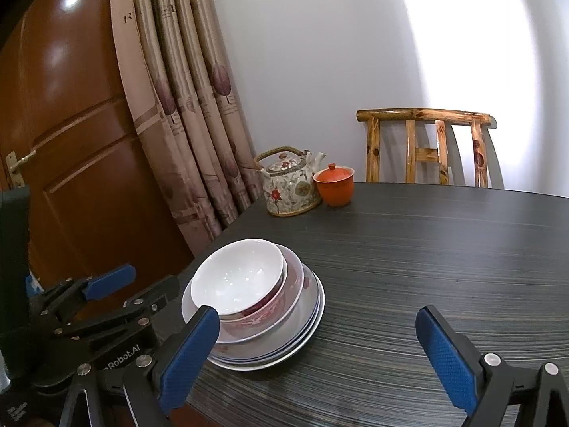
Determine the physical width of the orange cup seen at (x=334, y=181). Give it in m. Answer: 0.078 m.
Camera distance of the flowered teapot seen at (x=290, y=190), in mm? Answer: 509 mm.
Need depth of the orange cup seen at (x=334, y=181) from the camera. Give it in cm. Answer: 48.2 cm.
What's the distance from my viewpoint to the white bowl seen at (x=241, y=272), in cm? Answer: 27.1 cm.
